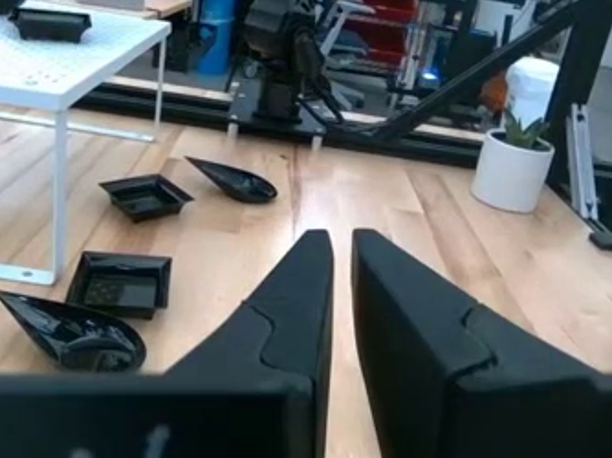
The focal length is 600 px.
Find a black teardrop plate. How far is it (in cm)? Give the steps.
Location: (246, 187)
Edges: (196, 167), (274, 198)
Size in the image = sqrt((274 - 196)^2 + (198 - 167)^2) = 84 px
Physical size ≈ 8.6 cm
Distance = focal length * physical size / size in the image = 600 * 8.6 / 84 = 61.4 cm
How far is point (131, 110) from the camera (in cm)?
76.2
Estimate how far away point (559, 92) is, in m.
0.751
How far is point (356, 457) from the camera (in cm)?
30.9
